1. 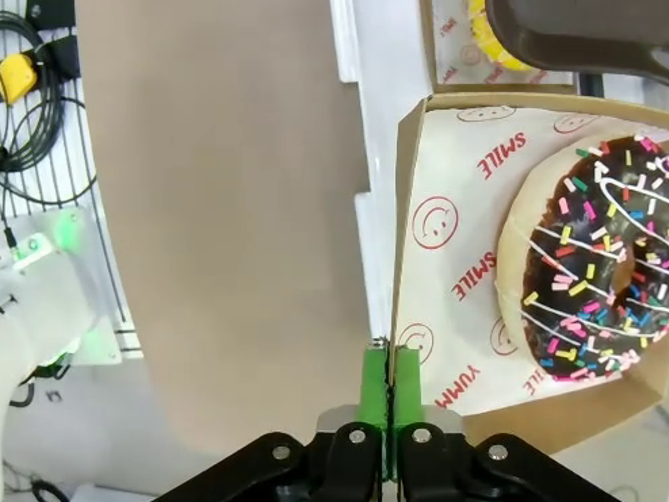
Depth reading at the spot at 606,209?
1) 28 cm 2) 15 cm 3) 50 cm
2) 15 cm

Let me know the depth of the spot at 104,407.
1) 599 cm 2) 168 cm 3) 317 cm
2) 168 cm

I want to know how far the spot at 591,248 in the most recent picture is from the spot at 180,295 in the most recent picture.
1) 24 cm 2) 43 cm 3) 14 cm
2) 43 cm

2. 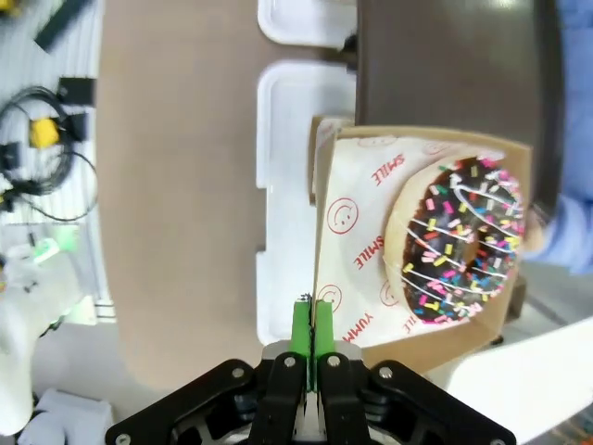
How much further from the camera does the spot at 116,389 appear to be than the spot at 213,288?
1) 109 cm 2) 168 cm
1) 109 cm

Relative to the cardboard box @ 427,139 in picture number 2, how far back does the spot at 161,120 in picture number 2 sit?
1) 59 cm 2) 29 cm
2) 29 cm

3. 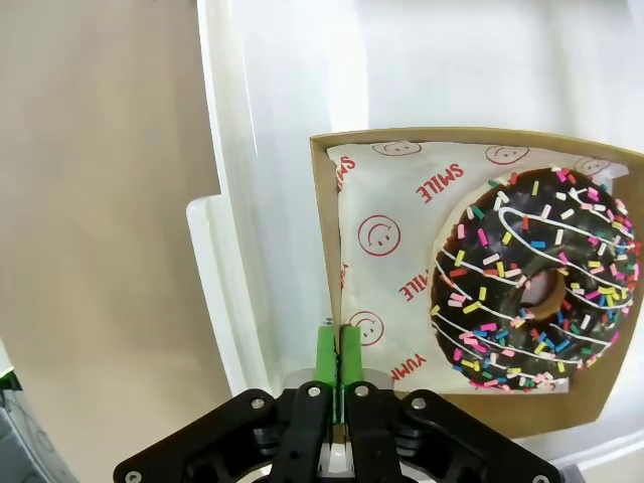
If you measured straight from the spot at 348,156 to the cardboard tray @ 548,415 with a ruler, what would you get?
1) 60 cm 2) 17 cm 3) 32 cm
2) 17 cm

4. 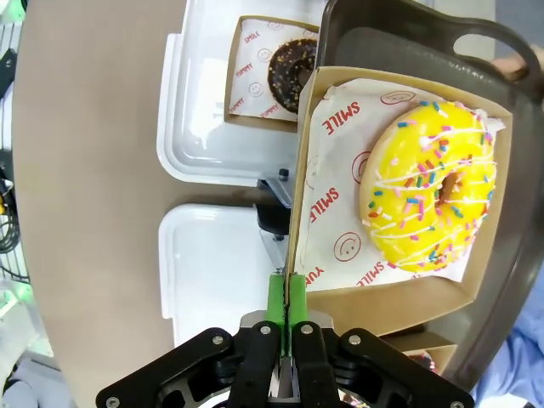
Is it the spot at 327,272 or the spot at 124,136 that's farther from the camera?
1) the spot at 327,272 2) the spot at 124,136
2) the spot at 124,136

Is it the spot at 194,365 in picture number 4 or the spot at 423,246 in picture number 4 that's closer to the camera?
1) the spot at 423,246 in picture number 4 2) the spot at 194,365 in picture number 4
2) the spot at 194,365 in picture number 4

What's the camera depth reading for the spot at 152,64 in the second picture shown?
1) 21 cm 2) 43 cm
2) 43 cm

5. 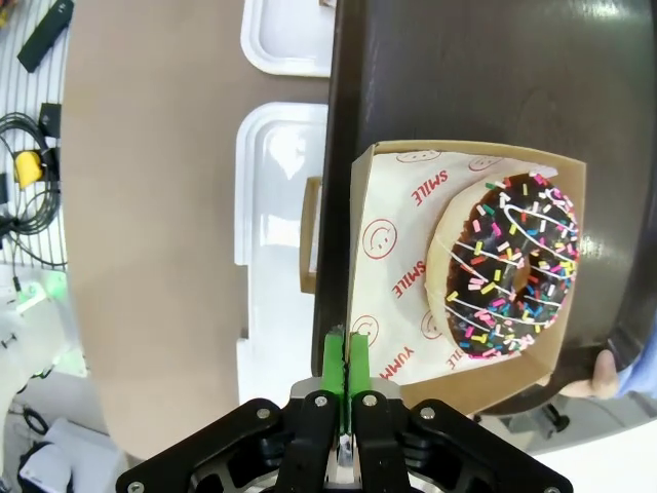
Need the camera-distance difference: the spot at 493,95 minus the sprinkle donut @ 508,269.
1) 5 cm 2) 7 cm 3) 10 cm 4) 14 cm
1) 5 cm

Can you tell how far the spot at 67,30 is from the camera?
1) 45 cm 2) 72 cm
1) 45 cm

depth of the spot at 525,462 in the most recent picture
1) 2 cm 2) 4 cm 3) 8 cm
3) 8 cm

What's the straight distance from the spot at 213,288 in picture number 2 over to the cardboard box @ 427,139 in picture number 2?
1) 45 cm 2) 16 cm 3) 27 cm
1) 45 cm

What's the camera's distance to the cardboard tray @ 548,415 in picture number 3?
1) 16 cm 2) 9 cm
1) 16 cm

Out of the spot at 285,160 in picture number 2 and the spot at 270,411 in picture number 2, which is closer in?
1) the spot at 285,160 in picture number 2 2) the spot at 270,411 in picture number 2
2) the spot at 270,411 in picture number 2

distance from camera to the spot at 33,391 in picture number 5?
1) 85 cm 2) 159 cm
2) 159 cm

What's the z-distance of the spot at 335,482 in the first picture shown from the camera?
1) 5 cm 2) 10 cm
2) 10 cm

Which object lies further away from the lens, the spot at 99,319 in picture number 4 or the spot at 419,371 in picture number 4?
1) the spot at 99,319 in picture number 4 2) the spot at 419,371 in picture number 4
1) the spot at 99,319 in picture number 4

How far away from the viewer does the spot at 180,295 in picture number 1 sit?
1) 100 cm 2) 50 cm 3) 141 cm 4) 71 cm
2) 50 cm

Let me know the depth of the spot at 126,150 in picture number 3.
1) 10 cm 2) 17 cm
2) 17 cm

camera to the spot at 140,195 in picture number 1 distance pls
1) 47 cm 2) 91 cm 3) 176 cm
1) 47 cm

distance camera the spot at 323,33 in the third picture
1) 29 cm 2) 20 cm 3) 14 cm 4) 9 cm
3) 14 cm

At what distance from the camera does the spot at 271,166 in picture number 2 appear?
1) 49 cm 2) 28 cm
1) 49 cm

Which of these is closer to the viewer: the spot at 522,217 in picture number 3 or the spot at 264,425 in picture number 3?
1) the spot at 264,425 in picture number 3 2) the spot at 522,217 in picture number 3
1) the spot at 264,425 in picture number 3

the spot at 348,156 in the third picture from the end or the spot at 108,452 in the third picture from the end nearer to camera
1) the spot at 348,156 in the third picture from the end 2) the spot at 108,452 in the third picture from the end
1) the spot at 348,156 in the third picture from the end

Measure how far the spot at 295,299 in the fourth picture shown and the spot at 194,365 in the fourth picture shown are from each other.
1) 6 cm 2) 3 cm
1) 6 cm

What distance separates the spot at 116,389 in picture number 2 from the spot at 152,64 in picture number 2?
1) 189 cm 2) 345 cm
1) 189 cm

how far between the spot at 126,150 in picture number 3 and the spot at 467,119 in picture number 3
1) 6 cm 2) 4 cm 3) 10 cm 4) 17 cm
4) 17 cm

